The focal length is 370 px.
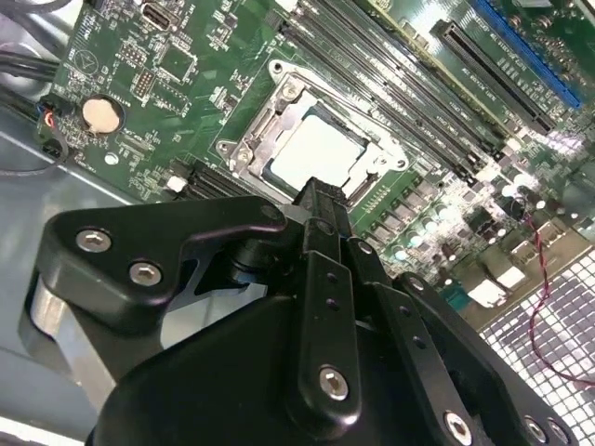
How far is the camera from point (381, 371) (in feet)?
0.27

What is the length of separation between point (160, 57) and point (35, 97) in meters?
0.09

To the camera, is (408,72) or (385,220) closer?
(408,72)

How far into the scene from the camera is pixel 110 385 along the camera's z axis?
0.205ft

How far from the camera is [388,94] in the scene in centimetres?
20.8

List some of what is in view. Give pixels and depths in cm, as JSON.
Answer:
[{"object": "cpu", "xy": [321, 153], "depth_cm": 21.9}, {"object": "socket", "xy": [256, 130], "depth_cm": 21.3}]

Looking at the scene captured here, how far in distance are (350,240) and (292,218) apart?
22mm

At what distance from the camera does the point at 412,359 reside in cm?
7.9

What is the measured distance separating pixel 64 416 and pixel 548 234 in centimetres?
28.0

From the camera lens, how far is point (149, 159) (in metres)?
0.23

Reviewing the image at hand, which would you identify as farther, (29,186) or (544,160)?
(544,160)

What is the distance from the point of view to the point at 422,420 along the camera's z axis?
0.07 metres

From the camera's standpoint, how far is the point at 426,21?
19.1 centimetres

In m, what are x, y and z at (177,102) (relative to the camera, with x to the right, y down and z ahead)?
(-0.068, -0.067, 0.210)

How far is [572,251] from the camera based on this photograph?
0.23m

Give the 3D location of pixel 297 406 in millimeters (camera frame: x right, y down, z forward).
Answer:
(0, 31, 61)

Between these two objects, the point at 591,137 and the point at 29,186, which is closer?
the point at 29,186

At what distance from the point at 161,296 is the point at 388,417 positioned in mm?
49
